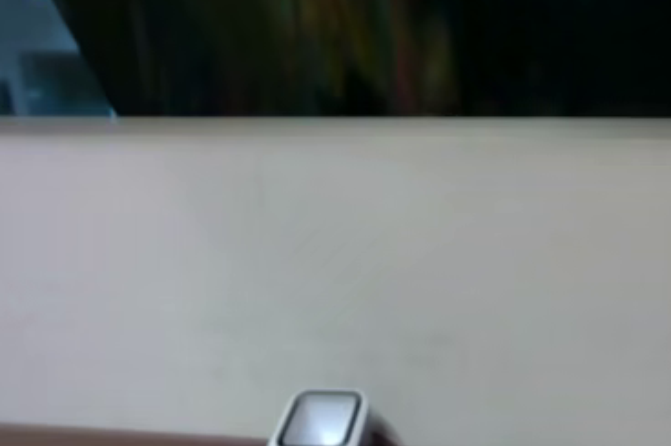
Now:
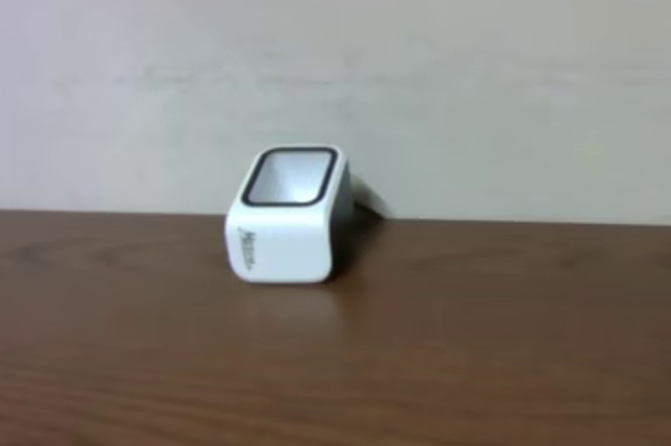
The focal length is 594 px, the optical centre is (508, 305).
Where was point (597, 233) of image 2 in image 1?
out of view
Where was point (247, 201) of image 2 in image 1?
[281, 443]
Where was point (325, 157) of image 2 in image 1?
[351, 401]
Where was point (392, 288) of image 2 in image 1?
out of view
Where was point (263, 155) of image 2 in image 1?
[297, 397]
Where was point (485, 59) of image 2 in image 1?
[494, 324]
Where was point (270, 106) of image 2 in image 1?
[308, 352]
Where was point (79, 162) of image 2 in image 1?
[133, 388]
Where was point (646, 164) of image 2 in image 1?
[630, 413]
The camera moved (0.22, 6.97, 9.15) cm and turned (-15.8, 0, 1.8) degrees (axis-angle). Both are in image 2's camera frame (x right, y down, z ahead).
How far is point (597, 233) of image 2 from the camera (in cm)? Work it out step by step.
Same point in image 1: out of view, so can't triangulate
Depth ≈ 59.2 cm
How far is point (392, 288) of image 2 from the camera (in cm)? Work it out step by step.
Same point in image 1: out of view, so can't triangulate
Depth ≈ 50.2 cm
